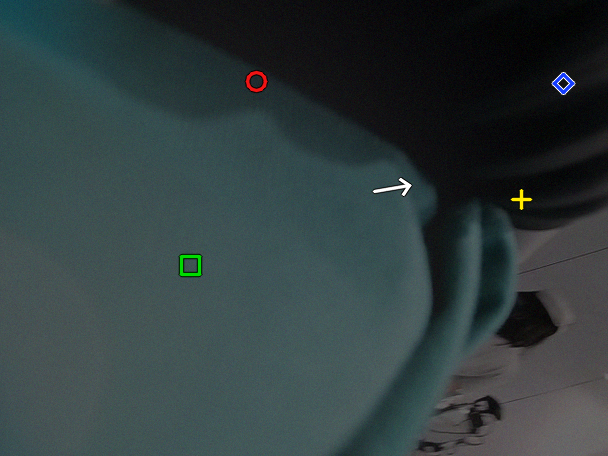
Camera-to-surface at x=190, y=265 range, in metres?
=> The distance from the camera to the surface at x=190, y=265 comes out to 0.053 metres.
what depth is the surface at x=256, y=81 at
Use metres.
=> The scene depth at the surface at x=256, y=81 is 0.064 metres.
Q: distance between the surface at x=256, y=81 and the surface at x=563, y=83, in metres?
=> The segment joining the surface at x=256, y=81 and the surface at x=563, y=83 has a length of 0.067 metres.
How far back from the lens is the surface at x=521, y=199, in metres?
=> From the lens, the surface at x=521, y=199 is about 0.076 metres away.
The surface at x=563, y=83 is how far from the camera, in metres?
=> Measured from the camera, the surface at x=563, y=83 is 0.062 metres away.
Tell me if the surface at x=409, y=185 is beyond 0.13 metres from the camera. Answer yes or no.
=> no
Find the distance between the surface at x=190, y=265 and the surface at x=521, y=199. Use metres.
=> The segment joining the surface at x=190, y=265 and the surface at x=521, y=199 has a length of 0.082 metres.
